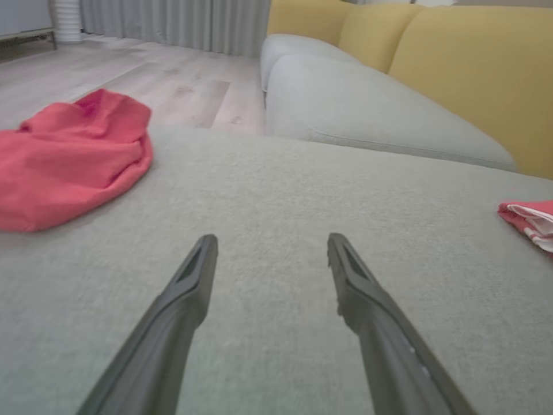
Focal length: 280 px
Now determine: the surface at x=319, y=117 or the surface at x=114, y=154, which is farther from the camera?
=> The surface at x=319, y=117.
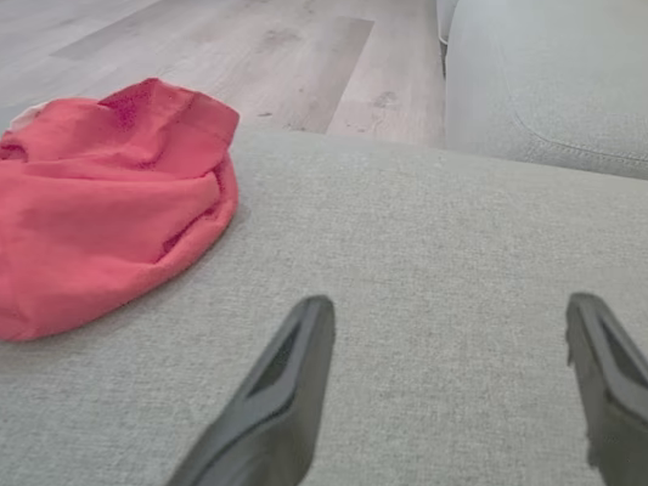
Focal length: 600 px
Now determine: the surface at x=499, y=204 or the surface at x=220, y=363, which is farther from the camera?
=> The surface at x=499, y=204.
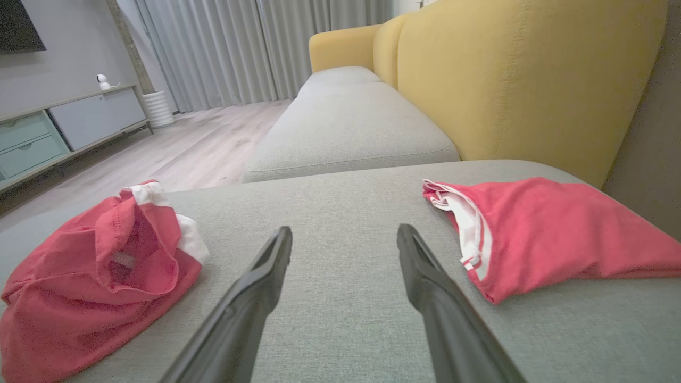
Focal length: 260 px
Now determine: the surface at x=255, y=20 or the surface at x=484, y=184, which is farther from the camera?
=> The surface at x=255, y=20.
